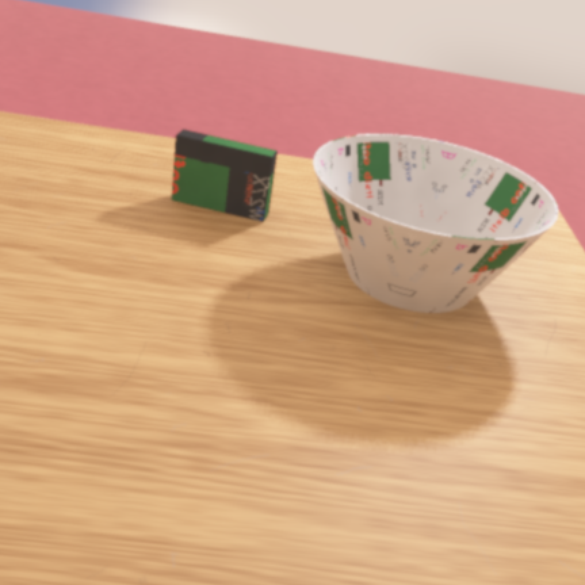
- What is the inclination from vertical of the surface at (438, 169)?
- 25°
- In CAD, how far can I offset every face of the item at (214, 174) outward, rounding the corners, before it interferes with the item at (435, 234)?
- 4.4 centimetres
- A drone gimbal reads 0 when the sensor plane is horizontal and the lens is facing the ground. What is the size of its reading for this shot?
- 59°
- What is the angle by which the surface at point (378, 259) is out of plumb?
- 26°
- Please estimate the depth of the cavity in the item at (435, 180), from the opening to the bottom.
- 6.7 centimetres
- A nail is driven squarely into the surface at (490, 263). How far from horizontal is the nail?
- 26°
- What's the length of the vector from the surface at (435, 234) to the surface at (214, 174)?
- 20.1 centimetres
